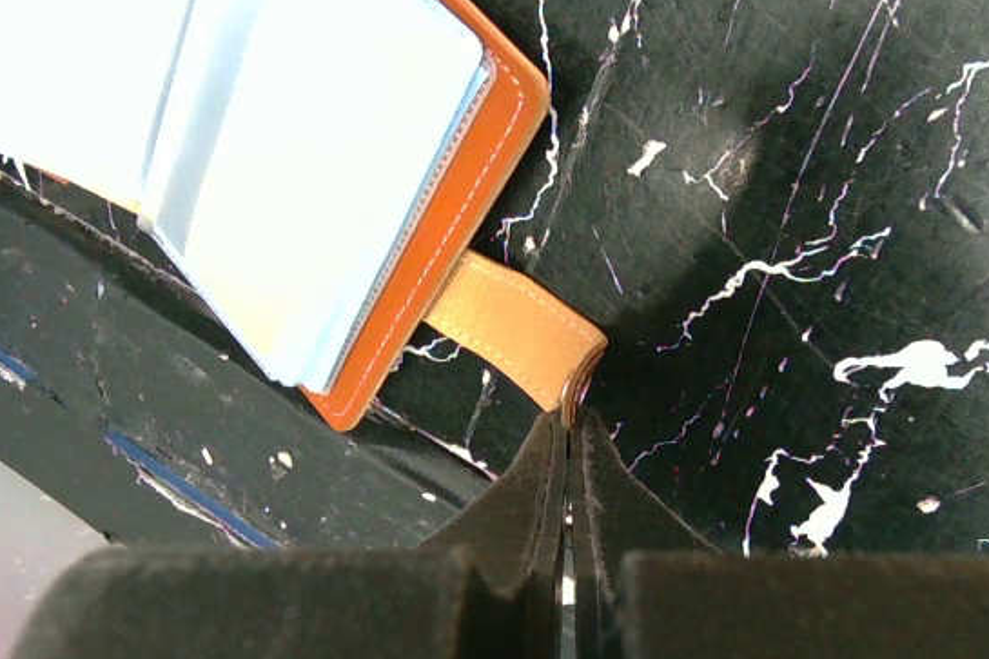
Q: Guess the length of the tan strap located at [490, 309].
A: About 3.6cm.
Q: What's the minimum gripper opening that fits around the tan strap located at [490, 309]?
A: About 2.0cm.
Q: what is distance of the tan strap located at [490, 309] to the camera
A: About 15.3cm.
